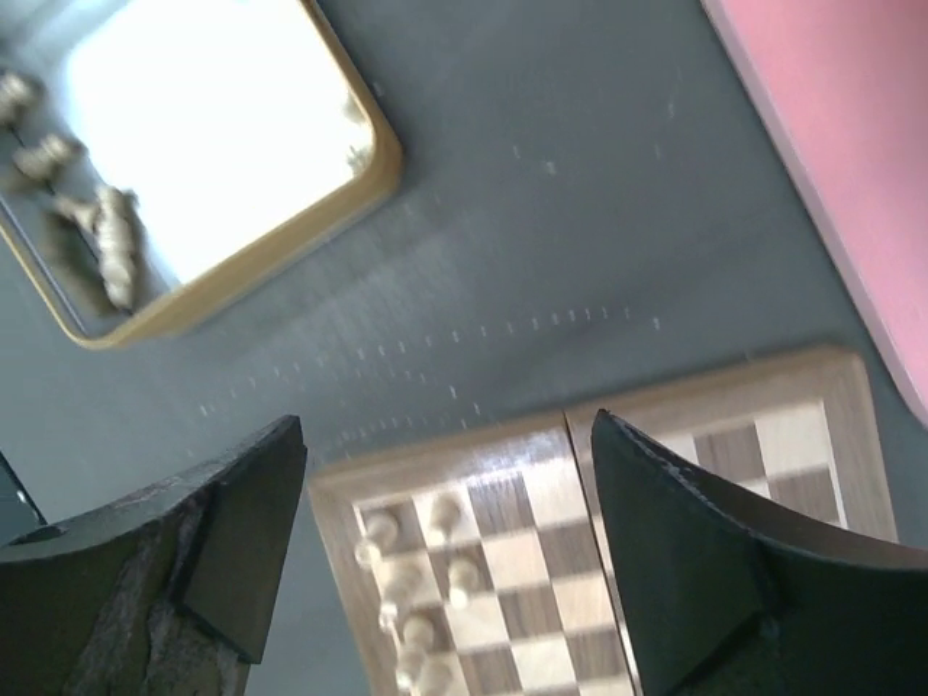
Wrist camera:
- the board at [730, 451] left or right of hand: right
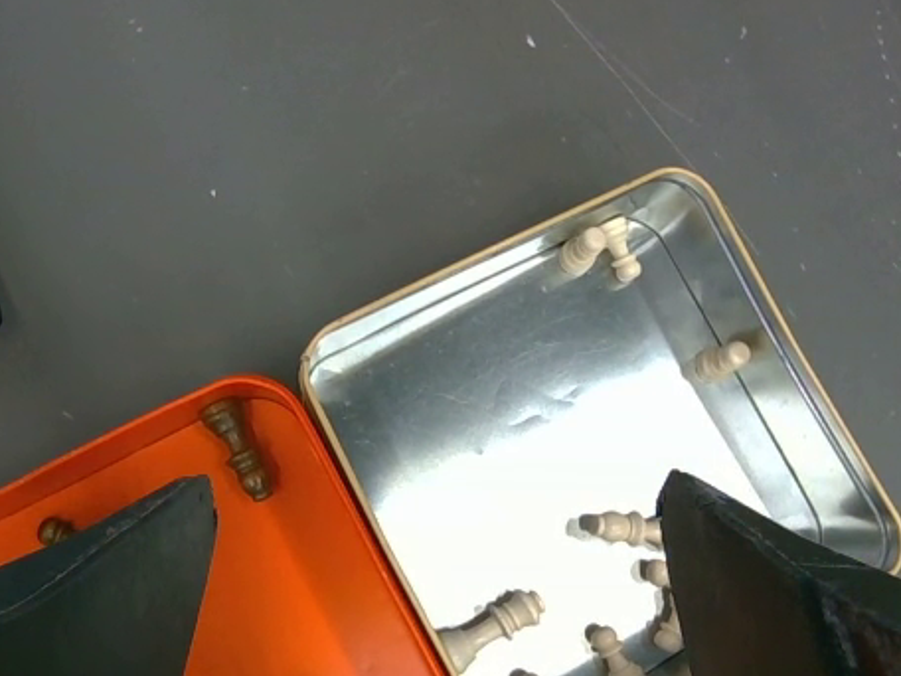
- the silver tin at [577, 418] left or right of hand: right
